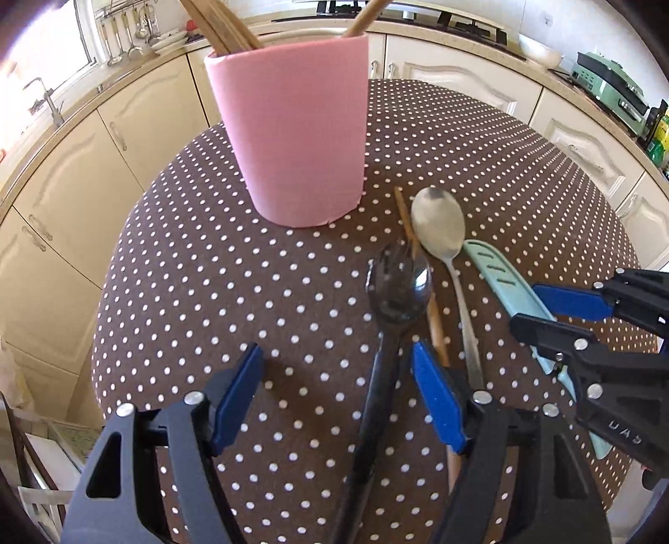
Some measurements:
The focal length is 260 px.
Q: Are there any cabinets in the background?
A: Yes, there are cabinets behind the table.
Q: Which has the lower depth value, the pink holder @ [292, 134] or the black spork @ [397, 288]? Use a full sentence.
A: Of the pink holder @ [292, 134] and the black spork @ [397, 288], the lower depth value goes to the pink holder.
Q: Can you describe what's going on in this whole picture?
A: A round table with a polka-dot covering stands in a kitchen, with a utensil holder and several loose utensils on it. Black gripper jaws with blue pads reach in from the bottom and right edges. Cream cabinets and a counter curve around the background.
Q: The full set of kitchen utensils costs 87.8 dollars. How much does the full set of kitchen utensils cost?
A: The full set costs 87.8 dollars.
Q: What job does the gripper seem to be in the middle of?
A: It seems to be sorting kitchen utensils, perhaps putting them into the holder.
